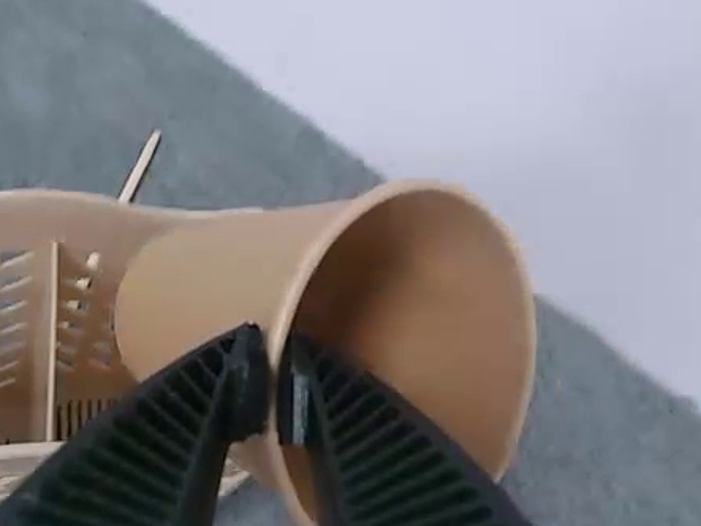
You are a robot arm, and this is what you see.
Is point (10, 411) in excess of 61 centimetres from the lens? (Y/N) N.
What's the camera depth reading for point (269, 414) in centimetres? 12.7 centimetres.
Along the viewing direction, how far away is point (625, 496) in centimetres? 47.0 centimetres.
